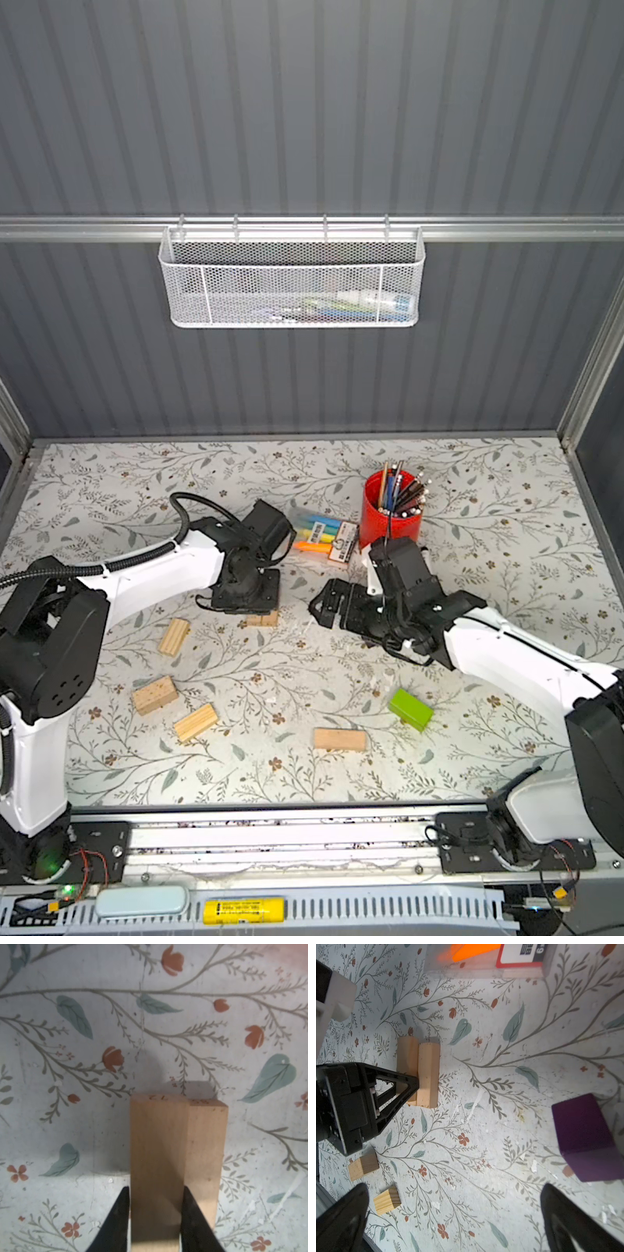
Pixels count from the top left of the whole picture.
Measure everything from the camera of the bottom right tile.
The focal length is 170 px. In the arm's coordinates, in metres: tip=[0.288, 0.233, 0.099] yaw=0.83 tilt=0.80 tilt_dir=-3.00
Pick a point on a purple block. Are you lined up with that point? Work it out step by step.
Purple block: pixel (586, 1135)
Going straight down, the gripper lands at: (512, 1151)
Error right in the picture ≈ 0.058 m
Error up in the picture ≈ 0.026 m
Picture right, in the arm's axes = (cos(yaw), sin(yaw)) = (cos(0.83), sin(0.83)) = (0.675, 0.738)
Picture up, in the arm's axes = (-sin(yaw), cos(yaw)) = (-0.738, 0.675)
Move = error right × picture right + error up × picture up = 0.058 × (0.675, 0.738) + 0.026 × (-0.738, 0.675) = (0.020, 0.060) m
New position = tip + move = (0.288, 0.233) + (0.020, 0.060) = (0.308, 0.293) m
Length of the move = √(0.020² + 0.060²) = 0.063 m
Lined up (within 0.02 m)? 0.063 ≥ 0.02, so no
